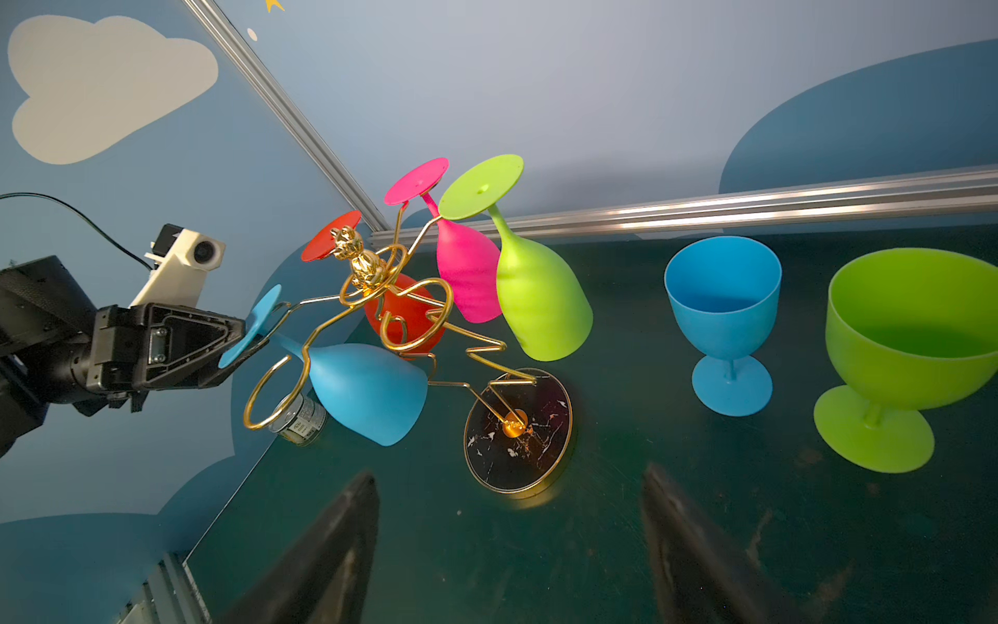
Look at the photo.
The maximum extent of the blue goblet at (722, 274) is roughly 182 millimetres.
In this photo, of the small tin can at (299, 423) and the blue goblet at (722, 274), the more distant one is the small tin can.
